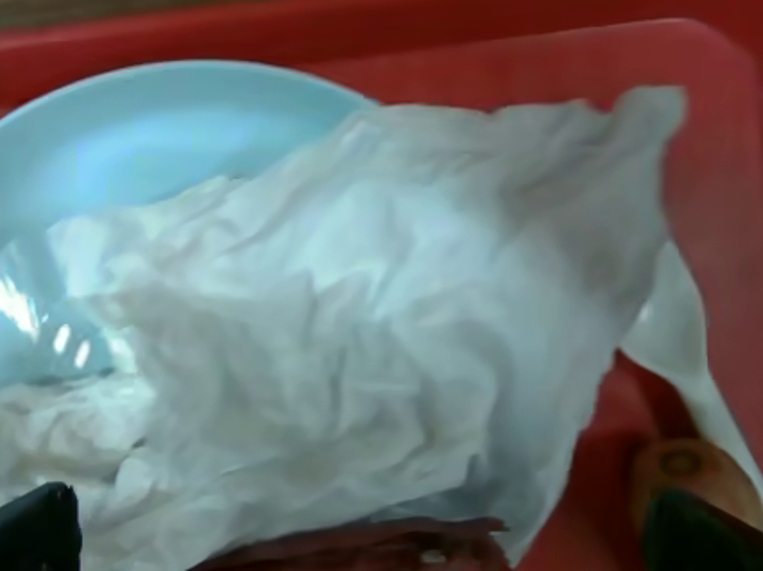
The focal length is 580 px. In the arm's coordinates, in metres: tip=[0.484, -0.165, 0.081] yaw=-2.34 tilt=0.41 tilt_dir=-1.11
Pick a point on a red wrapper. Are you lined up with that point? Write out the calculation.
Red wrapper: pixel (348, 557)
Going straight down, the gripper lands at: (327, 418)
Error right in the picture ~ 0.004 m
Error up in the picture ~ -0.031 m
Picture right, in the arm's axes = (cos(yaw), sin(yaw)) = (cos(-2.34), sin(-2.34)) = (-0.696, -0.718)
Picture up, in the arm's axes = (-sin(yaw), cos(yaw)) = (0.718, -0.696)
Move = error right * picture right + error up * picture up = 0.004 * (-0.696, -0.718) + (-0.031) * (0.718, -0.696) = (-0.025, 0.019) m
New position = tip + move = (0.484, -0.165) + (-0.025, 0.019) = (0.459, -0.146) m
Length of the move = sqrt((-0.025)**2 + 0.019**2) = 0.031 m
Lined up (within 0.02 m)? 0.031 >= 0.02, so no
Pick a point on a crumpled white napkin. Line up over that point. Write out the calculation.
Crumpled white napkin: pixel (364, 324)
Going straight down, the gripper lands at: (327, 418)
Error right in the picture ~ 0.010 m
Error up in the picture ~ 0.025 m
Picture right, in the arm's axes = (cos(yaw), sin(yaw)) = (cos(-2.34), sin(-2.34)) = (-0.696, -0.718)
Picture up, in the arm's axes = (-sin(yaw), cos(yaw)) = (0.718, -0.696)
Move = error right * picture right + error up * picture up = 0.010 * (-0.696, -0.718) + 0.025 * (0.718, -0.696) = (0.011, -0.025) m
New position = tip + move = (0.484, -0.165) + (0.011, -0.025) = (0.495, -0.190) m
Length of the move = sqrt(0.011**2 + (-0.025)**2) = 0.027 m
Already lined up (within 0.02 m)? 0.027 >= 0.02, so no
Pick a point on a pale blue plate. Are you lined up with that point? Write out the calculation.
Pale blue plate: pixel (8, 219)
Going straight down, the gripper lands at: (327, 418)
Error right in the picture ~ -0.083 m
Error up in the picture ~ 0.053 m
Picture right, in the arm's axes = (cos(yaw), sin(yaw)) = (cos(-2.34), sin(-2.34)) = (-0.696, -0.718)
Picture up, in the arm's axes = (-sin(yaw), cos(yaw)) = (0.718, -0.696)
Move = error right * picture right + error up * picture up = -0.083 * (-0.696, -0.718) + 0.053 * (0.718, -0.696) = (0.096, 0.023) m
New position = tip + move = (0.484, -0.165) + (0.096, 0.023) = (0.580, -0.142) m
Length of the move = sqrt(0.096**2 + 0.023**2) = 0.099 m
Lined up (within 0.02 m)? 0.099 >= 0.02, so no
